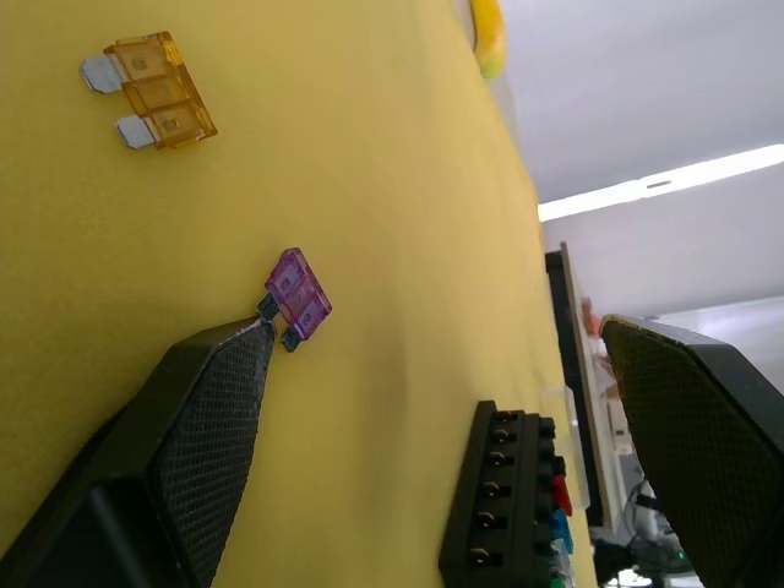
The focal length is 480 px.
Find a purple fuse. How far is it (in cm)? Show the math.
Location: (300, 295)
Edges: (272, 270), (315, 331)
Size in pixels = sqrt((315 - 272)^2 + (331 - 270)^2) = 75 px
Physical size ≈ 1.7 cm
Depth = focal length * physical size / size in pixels = 480 * 1.7 / 75 = 10.9 cm
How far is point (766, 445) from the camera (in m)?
0.06
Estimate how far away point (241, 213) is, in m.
0.10
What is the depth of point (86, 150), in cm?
7.4
